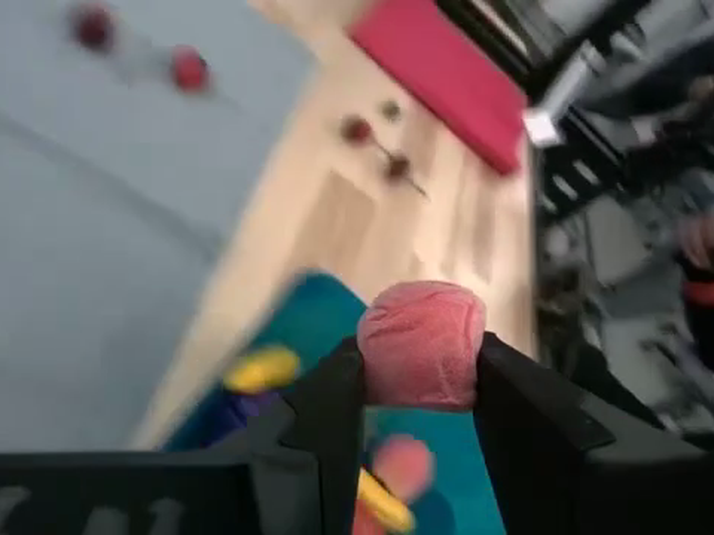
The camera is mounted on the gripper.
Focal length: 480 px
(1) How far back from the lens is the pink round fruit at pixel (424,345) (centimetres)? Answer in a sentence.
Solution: The pink round fruit at pixel (424,345) lies at roughly 9.6 centimetres from the camera.
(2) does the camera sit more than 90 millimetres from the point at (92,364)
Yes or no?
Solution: yes
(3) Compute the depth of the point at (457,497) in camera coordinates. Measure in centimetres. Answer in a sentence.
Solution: From where the picture was taken, the point at (457,497) is about 26.9 centimetres away.
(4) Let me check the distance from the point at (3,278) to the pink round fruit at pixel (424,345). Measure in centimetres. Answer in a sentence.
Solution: The pink round fruit at pixel (424,345) lies at a distance from the point at (3,278) of about 19.7 centimetres.
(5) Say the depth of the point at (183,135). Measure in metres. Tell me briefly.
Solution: The point at (183,135) sits 0.300 metres from the camera.
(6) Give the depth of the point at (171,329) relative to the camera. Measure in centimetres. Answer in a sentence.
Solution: The point at (171,329) appears at a camera distance of 24.0 centimetres.
